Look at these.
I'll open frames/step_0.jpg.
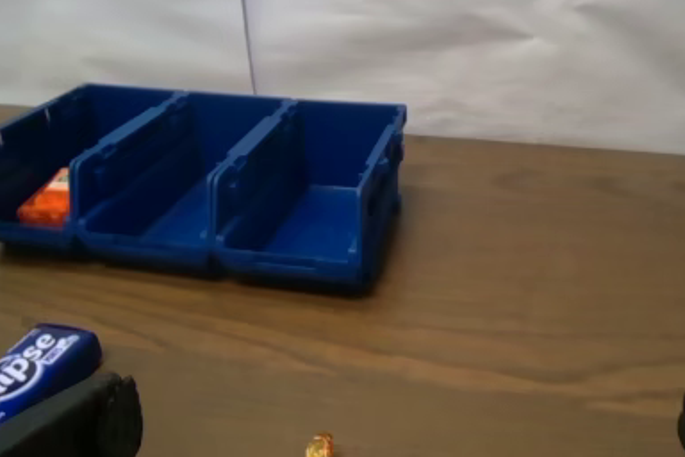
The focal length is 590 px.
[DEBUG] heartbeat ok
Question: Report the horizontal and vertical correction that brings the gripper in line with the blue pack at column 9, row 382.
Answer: 20.2 cm to the left / 13.9 cm down

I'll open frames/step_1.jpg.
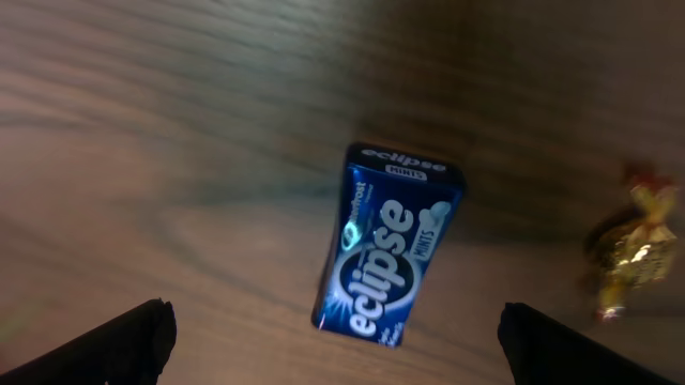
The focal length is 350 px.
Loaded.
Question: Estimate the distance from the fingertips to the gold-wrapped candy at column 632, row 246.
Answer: around 10.9 cm

